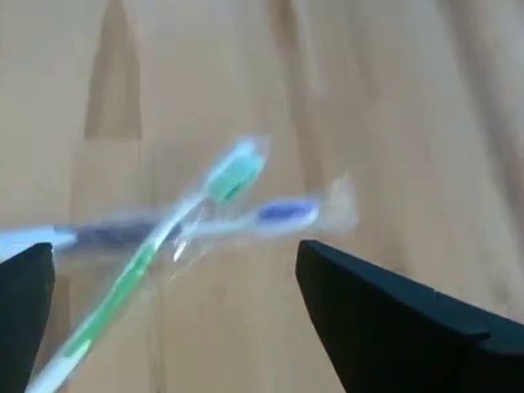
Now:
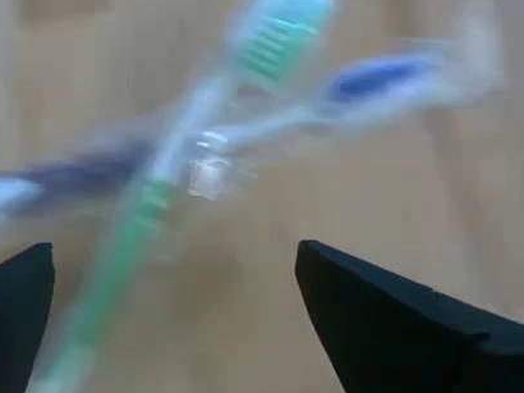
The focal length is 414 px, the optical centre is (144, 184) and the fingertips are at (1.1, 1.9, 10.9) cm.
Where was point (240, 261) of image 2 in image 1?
[195, 306]
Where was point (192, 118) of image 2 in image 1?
[180, 216]
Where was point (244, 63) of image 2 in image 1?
[213, 190]
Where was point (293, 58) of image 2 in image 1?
[239, 192]
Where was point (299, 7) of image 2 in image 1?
[246, 166]
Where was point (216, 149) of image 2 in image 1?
[191, 235]
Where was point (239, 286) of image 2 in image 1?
[192, 321]
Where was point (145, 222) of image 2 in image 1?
[139, 272]
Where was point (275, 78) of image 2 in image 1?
[229, 200]
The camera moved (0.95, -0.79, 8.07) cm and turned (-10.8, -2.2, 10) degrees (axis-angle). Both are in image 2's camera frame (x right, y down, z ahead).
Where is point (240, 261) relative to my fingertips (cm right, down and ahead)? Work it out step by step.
Match in image 1: (195, 306)
Lens distortion: small
Without the rotation = (195, 306) rotated by (10.8, 2.2, -10) degrees = (222, 214)
Shift in y = 214 - 261 = -47 px
Pixels from centre = 214 - 184 = 30 px
Depth = (focal length × move down - pixels from centre × move ahead) / shift = (414 × (-0.79) - 30 × 8.07) / (-47) = (-327.06 - 242.1) / (-47) = -569.16 / (-47) = 12.1 cm
Right of the camera = (x - centre x) × depth / focal length = (240 - 144) × 12.1 / 414 = 2.8 cm
Down from the camera = (y - centre y) × depth / focal length = (261 - 184) × 12.1 / 414 = 2.3 cm
Offset = (right, down, depth) - fingertips = (2.8, 2.3, 12.1) - (1.1, 1.9, 10.9) = (1.7, 0.4, 1.2) cm
Between the fingers? maybe
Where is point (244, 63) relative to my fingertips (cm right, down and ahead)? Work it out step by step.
Match in image 1: (213, 190)
Lens distortion: small
Without the rotation = (213, 190) rotated by (10.8, 2.2, -10) degrees = (224, 97)
Shift in y = 97 - 63 = 34 px
Pixels from centre = 97 - 184 = -87 px
Depth = (focal length × move down - pixels from centre × move ahead) / shift = (414 × (-0.79) - (-87) × 8.07) / 34 = (-327.06 - (-702.09)) / 34 = 375.03 / 34 = 11.0 cm
Right of the camera = (x - centre x) × depth / focal length = (244 - 144) × 11.0 / 414 = 2.7 cm
Down from the camera = (y - centre y) × depth / focal length = (63 - 184) × 11.0 / 414 = -3.2 cm
Offset = (right, down, depth) - fingertips = (2.7, -3.2, 11.0) - (1.1, 1.9, 10.9) = (1.6, -5.1, 0.1) cm
Between the fingers? no
